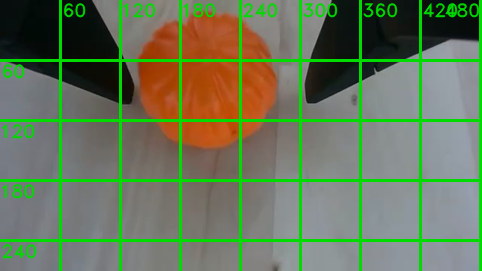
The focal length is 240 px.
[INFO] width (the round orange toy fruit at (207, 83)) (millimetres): 50
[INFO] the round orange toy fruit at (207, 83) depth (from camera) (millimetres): 81
